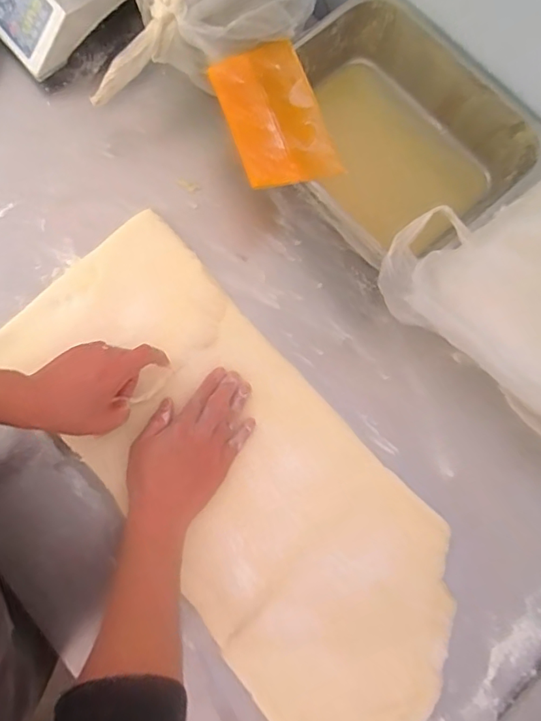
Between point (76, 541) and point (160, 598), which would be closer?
point (160, 598)

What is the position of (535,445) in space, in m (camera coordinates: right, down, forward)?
(0.321, 0.100, 0.675)

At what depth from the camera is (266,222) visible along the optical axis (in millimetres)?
686

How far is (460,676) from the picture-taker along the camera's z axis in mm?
628

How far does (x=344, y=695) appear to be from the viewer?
59.7 centimetres

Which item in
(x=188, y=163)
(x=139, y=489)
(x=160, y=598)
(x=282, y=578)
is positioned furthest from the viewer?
(x=188, y=163)

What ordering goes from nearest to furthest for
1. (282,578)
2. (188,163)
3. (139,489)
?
(139,489)
(282,578)
(188,163)

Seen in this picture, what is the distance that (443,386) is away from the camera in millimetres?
683

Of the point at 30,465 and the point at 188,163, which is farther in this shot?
the point at 188,163

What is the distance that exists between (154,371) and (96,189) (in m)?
0.268

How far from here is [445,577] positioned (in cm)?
64.9

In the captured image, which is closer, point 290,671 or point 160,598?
point 160,598

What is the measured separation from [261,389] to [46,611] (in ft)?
1.133

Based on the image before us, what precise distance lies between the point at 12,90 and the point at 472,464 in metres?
0.817

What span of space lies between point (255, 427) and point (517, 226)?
1.226 ft

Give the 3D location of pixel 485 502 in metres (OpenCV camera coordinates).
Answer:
(0.254, 0.165, 0.661)

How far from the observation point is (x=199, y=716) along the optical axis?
0.578 metres

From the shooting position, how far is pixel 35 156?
0.674 metres

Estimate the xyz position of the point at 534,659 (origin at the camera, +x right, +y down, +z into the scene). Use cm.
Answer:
(28.8, 32.7, 63.4)

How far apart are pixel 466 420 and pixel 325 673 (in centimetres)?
33.1

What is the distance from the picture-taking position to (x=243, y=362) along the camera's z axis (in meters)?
0.642

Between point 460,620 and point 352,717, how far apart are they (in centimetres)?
15.9

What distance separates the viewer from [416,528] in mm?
628
